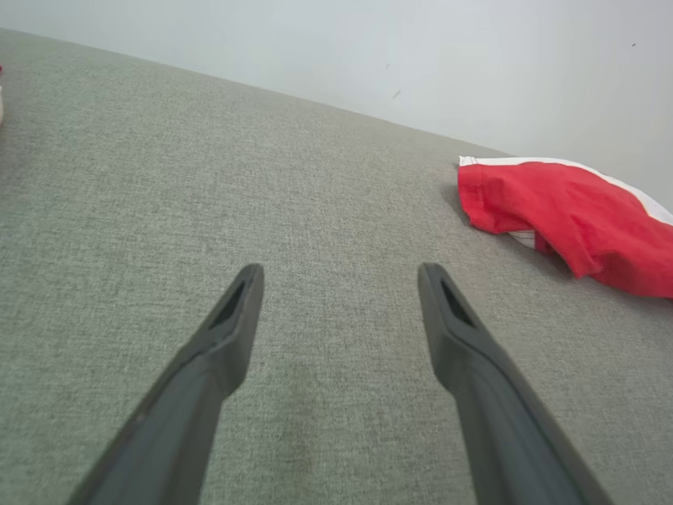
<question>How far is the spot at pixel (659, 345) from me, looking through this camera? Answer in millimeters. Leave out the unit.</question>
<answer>264</answer>
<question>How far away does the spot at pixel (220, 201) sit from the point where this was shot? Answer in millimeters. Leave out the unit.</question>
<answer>216</answer>
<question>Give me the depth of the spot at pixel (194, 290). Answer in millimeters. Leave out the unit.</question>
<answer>172</answer>
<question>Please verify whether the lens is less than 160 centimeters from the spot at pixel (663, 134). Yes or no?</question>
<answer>yes</answer>
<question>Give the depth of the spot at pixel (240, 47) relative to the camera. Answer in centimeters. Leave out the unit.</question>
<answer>52.8</answer>
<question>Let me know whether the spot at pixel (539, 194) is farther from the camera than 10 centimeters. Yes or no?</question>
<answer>yes</answer>
